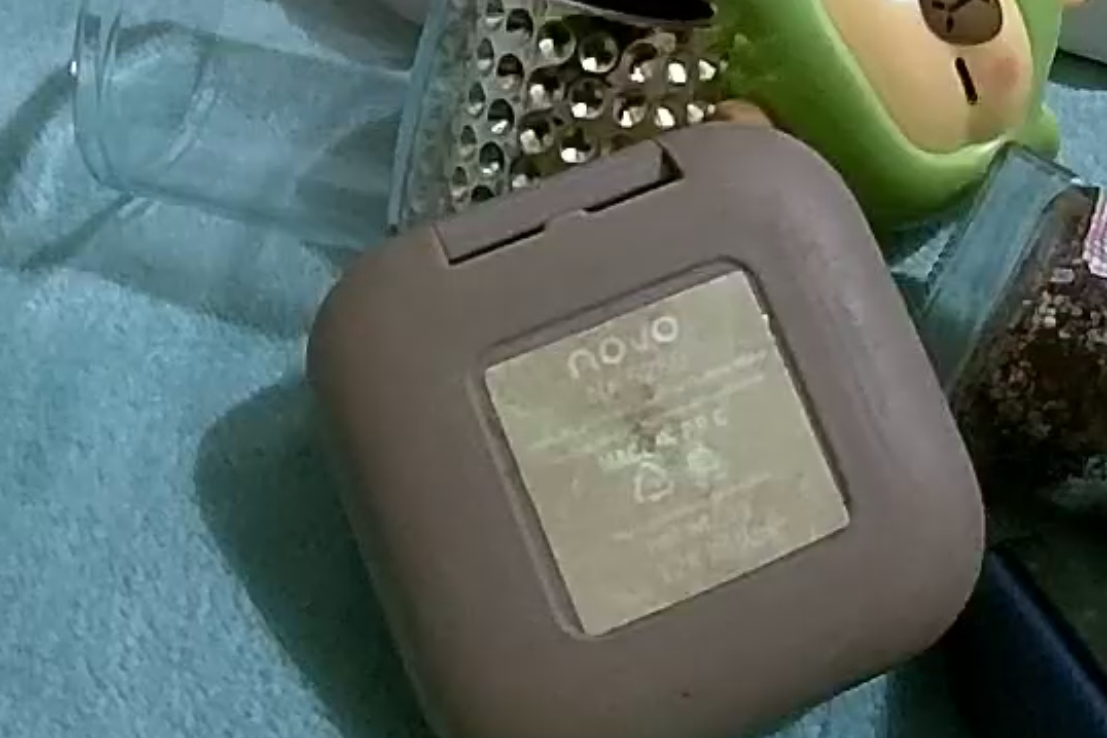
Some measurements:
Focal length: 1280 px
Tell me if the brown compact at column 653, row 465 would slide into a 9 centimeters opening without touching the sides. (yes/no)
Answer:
yes
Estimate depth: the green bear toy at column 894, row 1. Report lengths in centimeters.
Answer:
approximately 11.9 centimeters
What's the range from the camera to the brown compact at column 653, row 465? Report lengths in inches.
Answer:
approximately 3.7 inches
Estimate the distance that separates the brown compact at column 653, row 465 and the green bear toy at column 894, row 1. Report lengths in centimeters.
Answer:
approximately 5.6 centimeters
